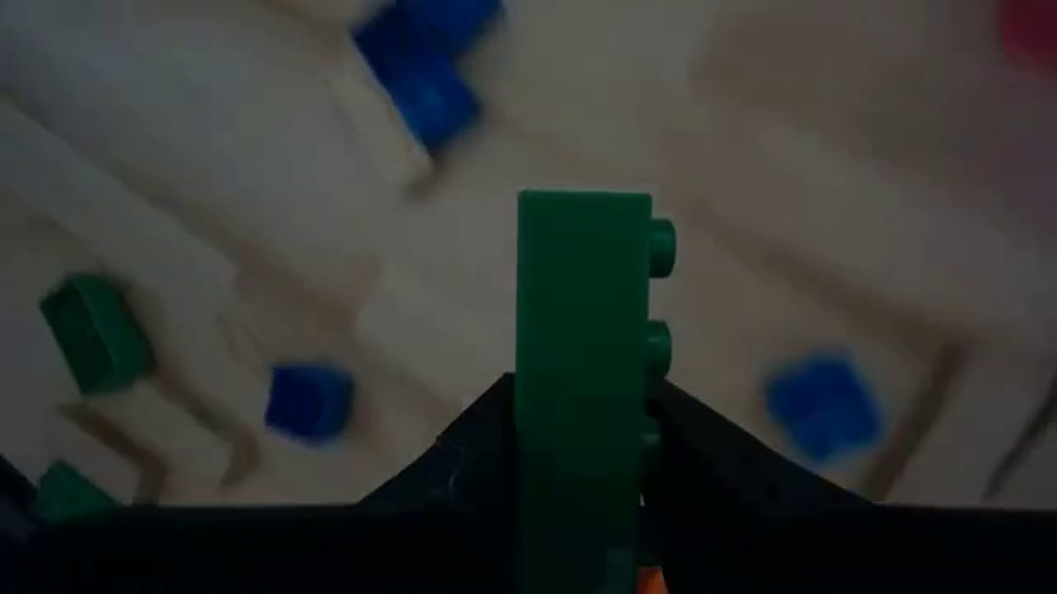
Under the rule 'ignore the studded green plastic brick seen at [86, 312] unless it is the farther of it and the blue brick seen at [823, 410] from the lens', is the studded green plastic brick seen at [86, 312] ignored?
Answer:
no
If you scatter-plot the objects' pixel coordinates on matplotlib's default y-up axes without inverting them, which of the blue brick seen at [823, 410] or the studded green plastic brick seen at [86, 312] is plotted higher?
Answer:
the blue brick
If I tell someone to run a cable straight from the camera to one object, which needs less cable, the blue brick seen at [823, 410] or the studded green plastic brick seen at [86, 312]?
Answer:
the blue brick
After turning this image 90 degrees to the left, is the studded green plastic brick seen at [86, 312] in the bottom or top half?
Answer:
bottom
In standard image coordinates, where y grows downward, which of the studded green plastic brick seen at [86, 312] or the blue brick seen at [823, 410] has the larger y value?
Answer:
the blue brick
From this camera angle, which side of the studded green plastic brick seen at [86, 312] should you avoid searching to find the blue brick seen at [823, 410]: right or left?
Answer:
left
